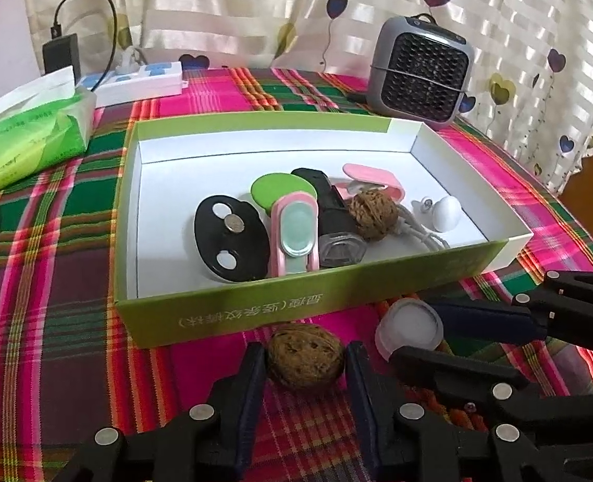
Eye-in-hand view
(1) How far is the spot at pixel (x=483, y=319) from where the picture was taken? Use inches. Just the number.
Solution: 4.7
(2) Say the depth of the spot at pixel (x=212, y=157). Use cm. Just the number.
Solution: 22.6
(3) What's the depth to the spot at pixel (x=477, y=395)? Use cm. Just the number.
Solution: 8.9
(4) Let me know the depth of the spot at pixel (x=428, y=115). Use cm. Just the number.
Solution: 34.6
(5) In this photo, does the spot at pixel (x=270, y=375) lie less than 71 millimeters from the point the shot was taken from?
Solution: no
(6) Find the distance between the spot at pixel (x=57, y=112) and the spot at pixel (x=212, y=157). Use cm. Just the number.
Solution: 14.2
